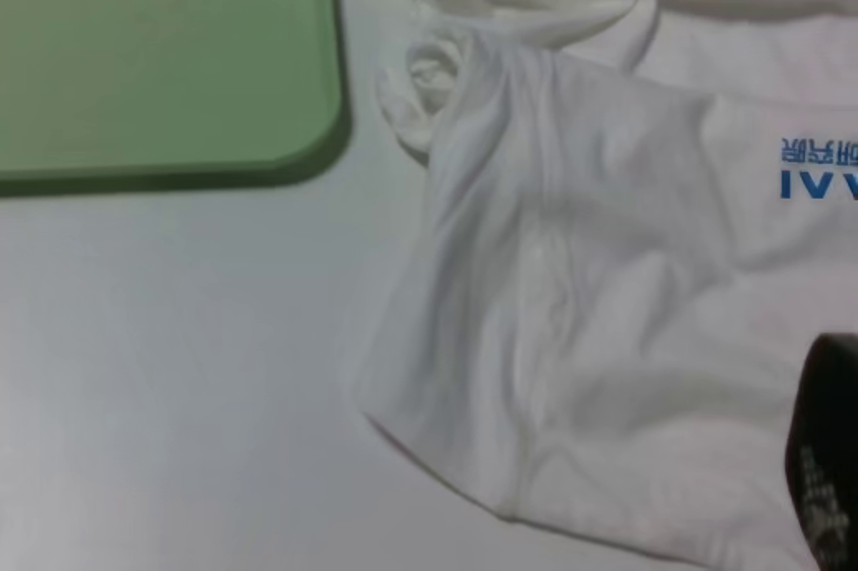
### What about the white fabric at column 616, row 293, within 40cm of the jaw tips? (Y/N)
Y

